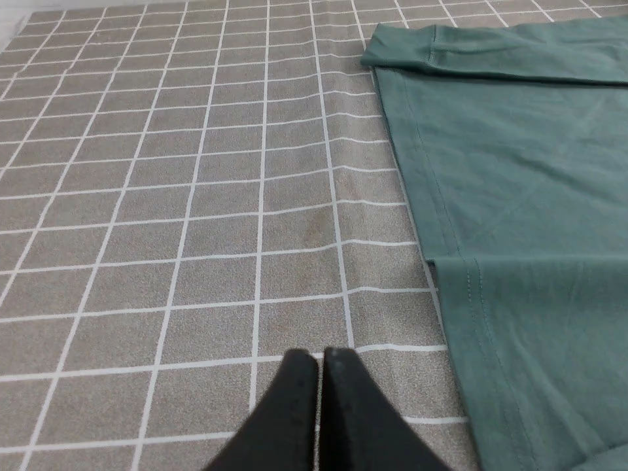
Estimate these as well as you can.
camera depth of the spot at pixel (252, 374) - 274 mm
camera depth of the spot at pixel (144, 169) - 419 mm
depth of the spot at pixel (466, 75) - 497 mm
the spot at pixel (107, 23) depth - 659 mm
